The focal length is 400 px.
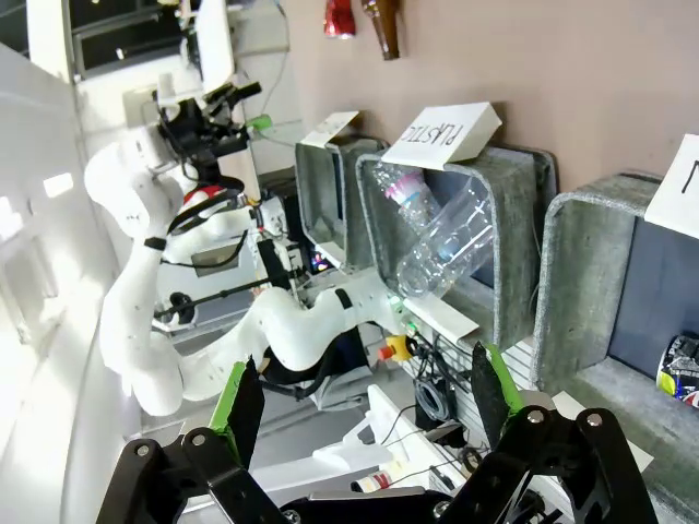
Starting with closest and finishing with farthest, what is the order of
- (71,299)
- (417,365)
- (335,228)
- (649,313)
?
1. (649,313)
2. (335,228)
3. (417,365)
4. (71,299)

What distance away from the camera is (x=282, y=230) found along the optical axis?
1.988m

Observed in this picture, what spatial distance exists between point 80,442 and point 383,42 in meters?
2.940

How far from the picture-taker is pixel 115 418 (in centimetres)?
289.7

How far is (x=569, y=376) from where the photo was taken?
374 mm

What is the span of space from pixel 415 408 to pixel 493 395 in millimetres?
1079

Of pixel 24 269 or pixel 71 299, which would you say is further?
pixel 71 299

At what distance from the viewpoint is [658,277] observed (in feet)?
0.938

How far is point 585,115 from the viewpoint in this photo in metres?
0.315

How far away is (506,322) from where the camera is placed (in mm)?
405

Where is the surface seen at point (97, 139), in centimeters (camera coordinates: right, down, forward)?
(-362.8, -188.2, 469.4)

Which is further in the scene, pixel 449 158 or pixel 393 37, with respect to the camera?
pixel 393 37

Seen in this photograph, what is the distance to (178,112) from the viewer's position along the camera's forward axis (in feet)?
1.842

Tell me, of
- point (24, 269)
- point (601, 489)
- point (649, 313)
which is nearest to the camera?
point (601, 489)

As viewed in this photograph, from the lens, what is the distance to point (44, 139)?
3115 millimetres

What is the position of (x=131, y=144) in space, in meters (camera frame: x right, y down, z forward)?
(-0.363, -0.209, 0.569)

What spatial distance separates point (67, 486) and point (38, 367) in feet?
2.596

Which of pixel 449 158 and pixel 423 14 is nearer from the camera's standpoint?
pixel 449 158

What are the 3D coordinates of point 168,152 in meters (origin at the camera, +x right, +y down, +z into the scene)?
(-0.296, -0.192, 0.584)

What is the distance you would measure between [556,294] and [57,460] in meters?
2.620

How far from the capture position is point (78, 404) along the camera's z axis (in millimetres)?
2317

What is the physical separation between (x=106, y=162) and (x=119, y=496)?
653mm

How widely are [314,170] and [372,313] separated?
0.378 meters
